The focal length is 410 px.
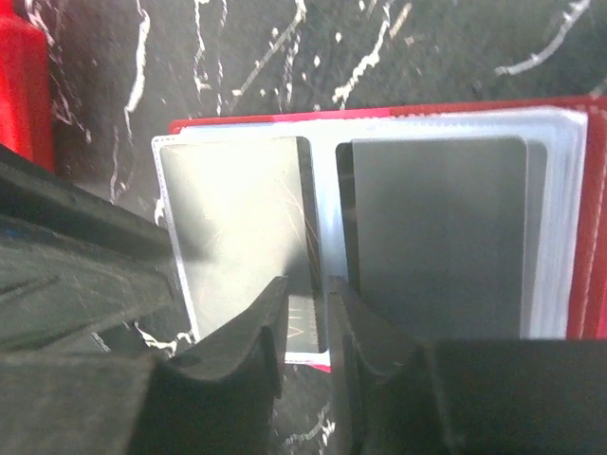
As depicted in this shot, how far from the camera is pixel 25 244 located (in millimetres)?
114

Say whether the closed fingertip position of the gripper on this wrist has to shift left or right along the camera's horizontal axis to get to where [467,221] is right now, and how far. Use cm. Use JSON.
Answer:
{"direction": "right", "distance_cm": 4.2}

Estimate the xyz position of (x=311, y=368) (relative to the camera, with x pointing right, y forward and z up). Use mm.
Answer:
(4, 179, -62)

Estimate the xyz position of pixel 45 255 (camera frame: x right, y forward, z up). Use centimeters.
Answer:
(-7.3, 11.8, -0.8)

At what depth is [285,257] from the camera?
5.77 inches

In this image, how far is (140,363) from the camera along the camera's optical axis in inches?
1.57

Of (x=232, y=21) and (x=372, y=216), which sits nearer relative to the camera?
(x=372, y=216)

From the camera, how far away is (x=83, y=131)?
236mm

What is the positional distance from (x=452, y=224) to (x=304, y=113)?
6.3cm

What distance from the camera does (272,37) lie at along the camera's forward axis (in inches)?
5.54

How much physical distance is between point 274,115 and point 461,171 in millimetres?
73

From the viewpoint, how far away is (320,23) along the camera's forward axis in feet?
0.422

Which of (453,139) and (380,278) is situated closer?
(453,139)

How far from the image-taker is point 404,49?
0.115 metres

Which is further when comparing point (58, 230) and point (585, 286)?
point (58, 230)

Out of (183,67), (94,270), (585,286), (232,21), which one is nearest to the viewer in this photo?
(585,286)

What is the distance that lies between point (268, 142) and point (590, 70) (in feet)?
0.290

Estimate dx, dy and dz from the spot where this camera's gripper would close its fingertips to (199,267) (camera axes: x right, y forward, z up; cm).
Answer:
(-4.2, 1.2, 0.5)

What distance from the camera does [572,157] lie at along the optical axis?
94 millimetres

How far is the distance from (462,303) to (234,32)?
121 millimetres

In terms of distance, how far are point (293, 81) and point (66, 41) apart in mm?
153

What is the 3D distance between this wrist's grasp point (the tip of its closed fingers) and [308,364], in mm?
50

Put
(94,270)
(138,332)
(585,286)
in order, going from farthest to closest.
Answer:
(138,332) > (94,270) > (585,286)

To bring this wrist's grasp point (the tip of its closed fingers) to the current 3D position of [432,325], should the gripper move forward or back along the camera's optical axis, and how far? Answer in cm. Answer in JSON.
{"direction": "back", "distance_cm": 2.6}

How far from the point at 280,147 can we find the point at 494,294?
7.8 centimetres

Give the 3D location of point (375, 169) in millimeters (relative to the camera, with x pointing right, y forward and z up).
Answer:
(21, 118, 17)

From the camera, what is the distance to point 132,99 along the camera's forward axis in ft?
0.653
